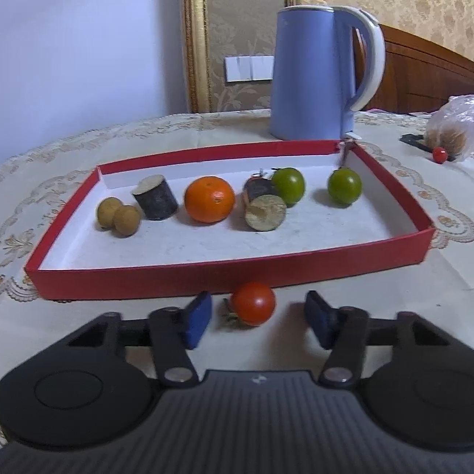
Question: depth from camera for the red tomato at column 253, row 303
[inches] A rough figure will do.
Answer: About 6 in.

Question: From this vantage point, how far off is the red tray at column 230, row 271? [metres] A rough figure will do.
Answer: About 0.16 m.

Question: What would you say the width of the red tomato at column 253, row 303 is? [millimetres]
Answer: I'd put it at 26 mm.

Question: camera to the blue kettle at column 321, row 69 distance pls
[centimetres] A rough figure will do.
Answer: Maybe 34 cm.

